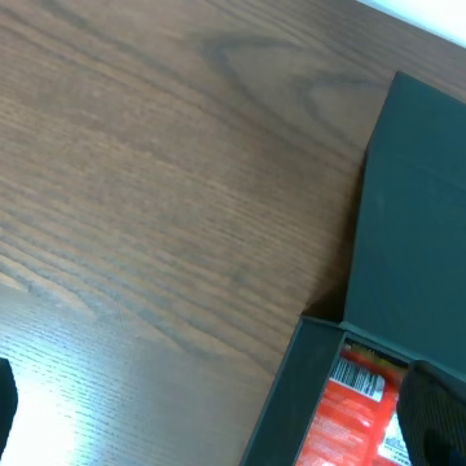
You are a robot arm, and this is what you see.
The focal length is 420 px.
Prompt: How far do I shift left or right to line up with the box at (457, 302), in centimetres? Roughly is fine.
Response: Right 19 cm.

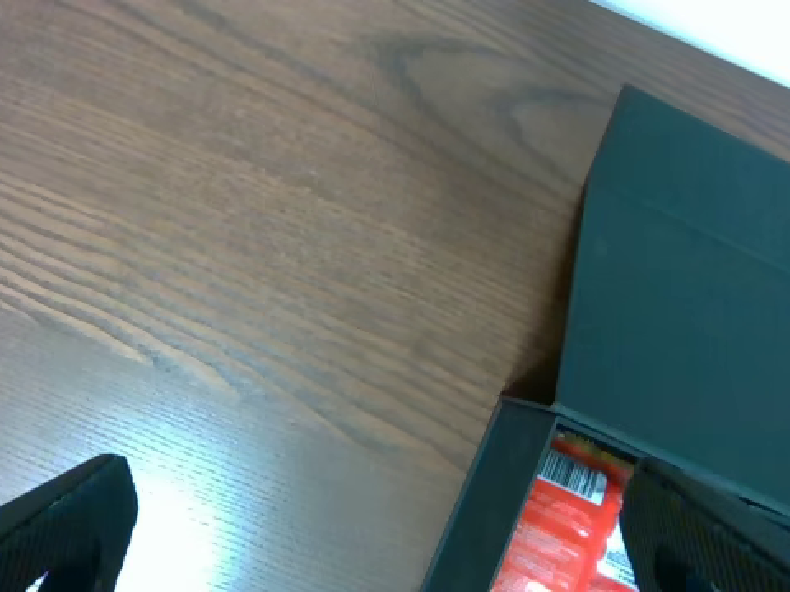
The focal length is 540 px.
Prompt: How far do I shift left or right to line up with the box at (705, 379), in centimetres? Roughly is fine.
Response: Right 20 cm.

